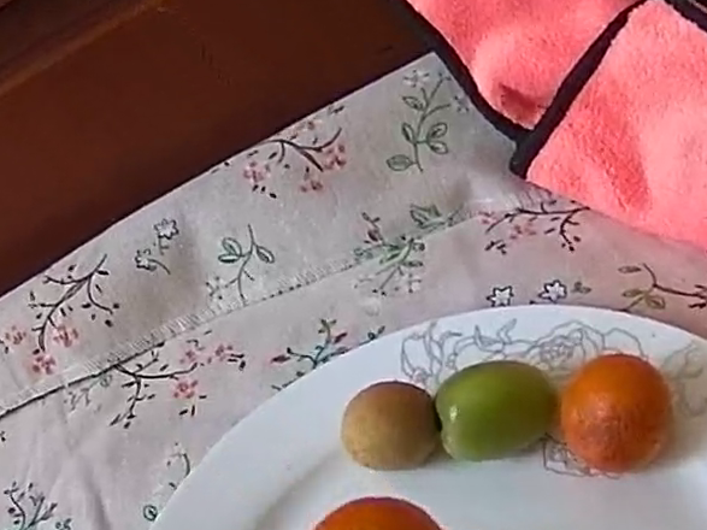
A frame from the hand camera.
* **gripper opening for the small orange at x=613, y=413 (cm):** 3.0
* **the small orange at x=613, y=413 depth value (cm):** 22.3
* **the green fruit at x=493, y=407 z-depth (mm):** 244
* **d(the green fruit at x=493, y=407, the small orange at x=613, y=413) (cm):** 3.5
